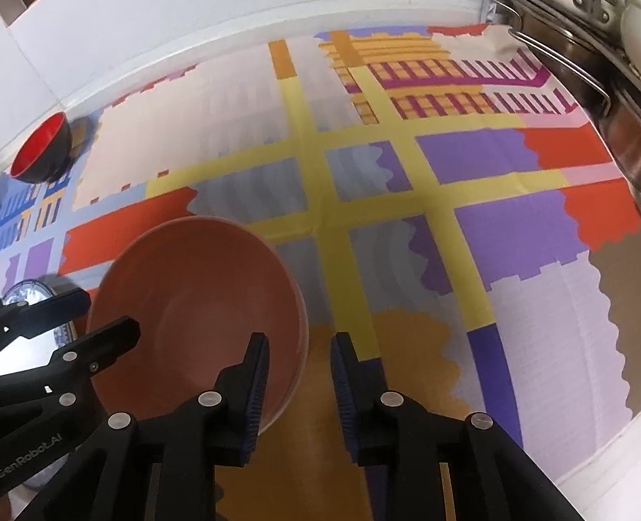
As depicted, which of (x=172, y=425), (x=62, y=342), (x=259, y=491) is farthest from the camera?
(x=62, y=342)

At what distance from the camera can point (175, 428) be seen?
61 mm

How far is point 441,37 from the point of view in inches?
12.96

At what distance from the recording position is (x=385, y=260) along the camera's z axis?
0.21 metres

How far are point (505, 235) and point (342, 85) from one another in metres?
0.23

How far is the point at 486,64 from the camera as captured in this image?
305mm

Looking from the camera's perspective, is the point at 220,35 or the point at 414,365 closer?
the point at 414,365

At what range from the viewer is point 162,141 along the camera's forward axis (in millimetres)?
286

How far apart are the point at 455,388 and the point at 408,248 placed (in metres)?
0.10

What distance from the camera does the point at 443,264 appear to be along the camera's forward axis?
20.1 cm

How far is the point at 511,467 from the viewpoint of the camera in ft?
0.16

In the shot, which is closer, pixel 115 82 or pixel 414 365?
pixel 414 365

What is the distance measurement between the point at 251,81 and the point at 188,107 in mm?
82

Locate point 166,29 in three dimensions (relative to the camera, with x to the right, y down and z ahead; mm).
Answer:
(-201, -313, 283)

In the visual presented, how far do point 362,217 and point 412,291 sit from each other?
0.07 m

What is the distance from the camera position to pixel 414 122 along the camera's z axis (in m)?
0.26

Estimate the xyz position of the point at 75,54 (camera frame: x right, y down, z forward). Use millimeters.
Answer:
(-340, -296, 248)

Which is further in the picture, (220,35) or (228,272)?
(220,35)

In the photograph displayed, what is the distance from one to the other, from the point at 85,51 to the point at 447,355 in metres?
0.55

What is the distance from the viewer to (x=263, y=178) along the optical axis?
0.807ft

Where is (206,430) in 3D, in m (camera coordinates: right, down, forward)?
(-0.028, 0.043, 0.064)

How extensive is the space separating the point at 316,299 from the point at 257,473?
122mm

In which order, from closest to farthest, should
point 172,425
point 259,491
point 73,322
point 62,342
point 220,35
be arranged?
point 172,425 < point 259,491 < point 62,342 < point 73,322 < point 220,35
